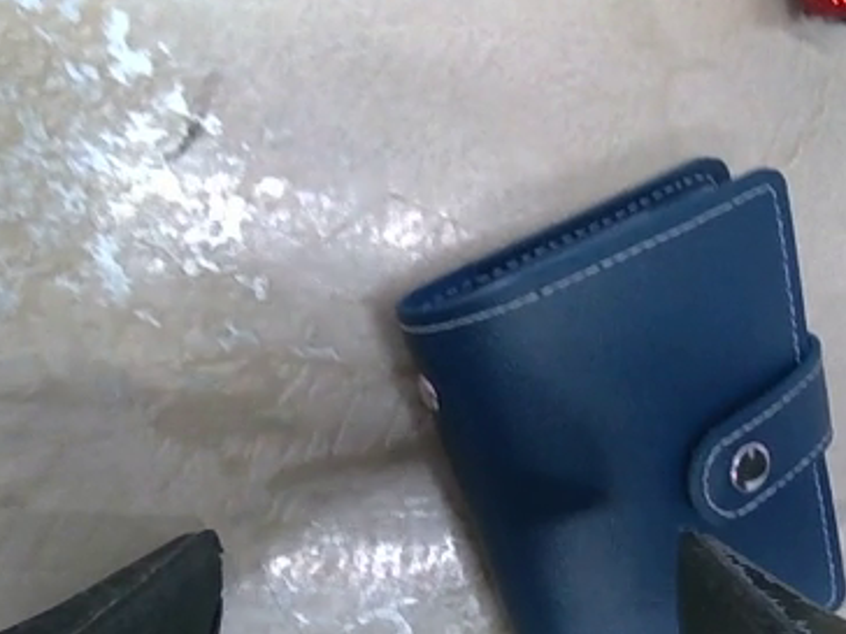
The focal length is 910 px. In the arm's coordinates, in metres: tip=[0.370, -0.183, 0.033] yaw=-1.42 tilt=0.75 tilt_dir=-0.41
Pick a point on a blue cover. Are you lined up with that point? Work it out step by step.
Blue cover: pixel (621, 363)
Where the gripper would land if lowered straight down: (397, 515)
Offset right in the picture ≈ 0.035 m
Offset up in the picture ≈ 0.029 m
Picture right, in the arm's axes = (cos(yaw), sin(yaw)) = (cos(-1.42), sin(-1.42)) = (0.150, -0.989)
Picture up, in the arm's axes = (-sin(yaw), cos(yaw)) = (0.989, 0.150)
Move = offset right × picture right + offset up × picture up = 0.035 × (0.150, -0.989) + 0.029 × (0.989, 0.150) = (0.034, -0.030) m
New position = tip + move = (0.370, -0.183) + (0.034, -0.030) = (0.404, -0.213) m
Distance to move = √(0.034² + (-0.030)²) = 0.045 m
Lined up (within 0.02 m)? 0.045 ≥ 0.02, so no
